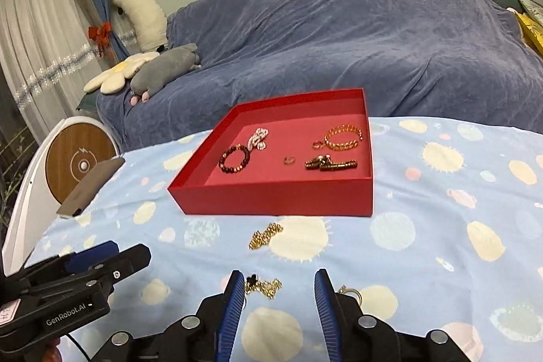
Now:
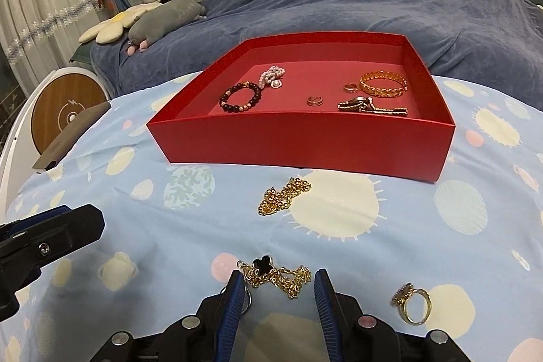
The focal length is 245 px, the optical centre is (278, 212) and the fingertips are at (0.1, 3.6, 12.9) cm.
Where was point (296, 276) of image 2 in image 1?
[272, 285]
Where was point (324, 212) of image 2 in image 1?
[291, 245]
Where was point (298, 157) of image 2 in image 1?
[275, 208]
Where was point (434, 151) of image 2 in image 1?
[362, 197]
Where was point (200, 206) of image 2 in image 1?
[211, 246]
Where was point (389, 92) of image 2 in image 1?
[346, 145]
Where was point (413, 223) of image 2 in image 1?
[351, 247]
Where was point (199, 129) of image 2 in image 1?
[206, 192]
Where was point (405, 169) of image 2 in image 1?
[347, 210]
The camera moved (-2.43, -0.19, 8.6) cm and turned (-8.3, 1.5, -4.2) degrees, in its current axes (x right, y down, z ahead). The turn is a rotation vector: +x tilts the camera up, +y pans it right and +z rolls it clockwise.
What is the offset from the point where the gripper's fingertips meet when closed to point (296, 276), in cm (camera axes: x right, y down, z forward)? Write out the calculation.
Same point in image 1: (272, 285)
Lens distortion: small
With the camera's turn undone = (272, 285) rotated by (8.3, -1.5, 4.2) degrees = (262, 247)
Disparity in x = 262 - 296 = -34 px
Pixels from centre = 262 - 278 = -16 px
Depth = (focal length × move right - pixels from centre × move ahead) / disparity = (245 × (-2.43) - (-16) × 8.6) / (-34) = (-595.35 - (-137.6)) / (-34) = -457.75 / (-34) = 13.5 cm
Right of the camera = (x - centre x) × depth / focal length = (296 - 278) × 13.5 / 245 = 1.0 cm
Down from the camera = (y - centre y) × depth / focal length = (276 - 212) × 13.5 / 245 = 3.5 cm
From the fingertips = (right, down, depth) - fingertips = (1.0, 3.5, 13.5) - (0.1, 3.6, 12.9) = (0.9, -0.1, 0.6) cm
Is that point where the fingertips would close? yes
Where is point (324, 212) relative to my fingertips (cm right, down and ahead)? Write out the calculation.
Same point in image 1: (291, 245)
Lens distortion: small
With the camera's turn undone = (291, 245) rotated by (8.3, -1.5, 4.2) degrees = (283, 210)
Disparity in x = 283 - 324 = -41 px
Pixels from centre = 283 - 278 = 5 px
Depth = (focal length × move right - pixels from centre × move ahead) / disparity = (245 × (-2.43) - 5 × 8.6) / (-41) = (-595.35 - 43) / (-41) = -638.35 / (-41) = 15.6 cm
Right of the camera = (x - centre x) × depth / focal length = (324 - 278) × 15.6 / 245 = 2.9 cm
Down from the camera = (y - centre y) × depth / focal length = (212 - 212) × 15.6 / 245 = 0.0 cm
From the fingertips = (right, down, depth) - fingertips = (2.9, 0.0, 15.6) - (0.1, 3.6, 12.9) = (2.8, -3.6, 2.7) cm
Is that point where the fingertips would close? no
